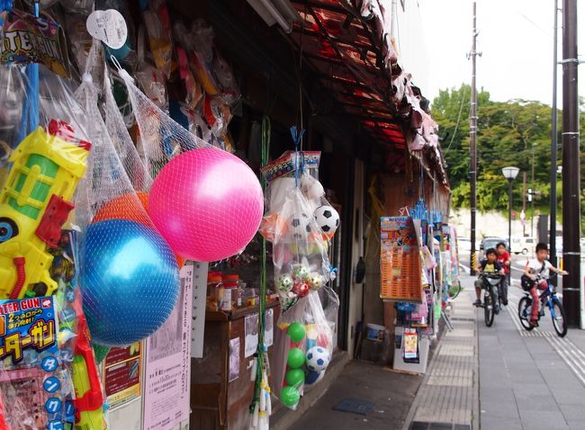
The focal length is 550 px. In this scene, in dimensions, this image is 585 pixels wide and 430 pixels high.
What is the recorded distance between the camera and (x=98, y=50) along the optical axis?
2012 mm

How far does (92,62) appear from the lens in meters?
1.96

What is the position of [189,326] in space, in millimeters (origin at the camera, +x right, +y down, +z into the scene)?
(-638, 694, 3422)

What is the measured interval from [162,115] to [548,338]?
11.5 m

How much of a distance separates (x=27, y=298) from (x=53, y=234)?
159mm

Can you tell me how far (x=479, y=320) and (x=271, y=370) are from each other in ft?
36.7

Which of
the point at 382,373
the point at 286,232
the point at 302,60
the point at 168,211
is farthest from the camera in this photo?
the point at 382,373

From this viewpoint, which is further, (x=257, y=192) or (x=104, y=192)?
(x=257, y=192)

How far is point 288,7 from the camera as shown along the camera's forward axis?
3166 millimetres

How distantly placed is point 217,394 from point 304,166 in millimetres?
1860

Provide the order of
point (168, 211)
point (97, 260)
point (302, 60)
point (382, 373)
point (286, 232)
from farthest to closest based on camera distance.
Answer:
1. point (382, 373)
2. point (302, 60)
3. point (286, 232)
4. point (168, 211)
5. point (97, 260)

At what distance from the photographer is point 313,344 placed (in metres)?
3.79

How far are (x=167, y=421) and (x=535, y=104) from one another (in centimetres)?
6231

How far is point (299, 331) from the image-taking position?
3.72m

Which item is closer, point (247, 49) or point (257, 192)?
point (257, 192)

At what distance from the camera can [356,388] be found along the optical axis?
7.51 metres

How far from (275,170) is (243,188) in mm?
2008

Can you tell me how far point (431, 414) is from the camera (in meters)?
6.60

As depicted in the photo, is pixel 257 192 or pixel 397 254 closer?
pixel 257 192

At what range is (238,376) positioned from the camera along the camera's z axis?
175 inches

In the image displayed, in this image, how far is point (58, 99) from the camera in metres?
1.61

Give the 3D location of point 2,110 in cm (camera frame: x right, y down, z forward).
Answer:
(-77, -28, 147)

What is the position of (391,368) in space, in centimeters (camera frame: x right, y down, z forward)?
(158, 244, 877)
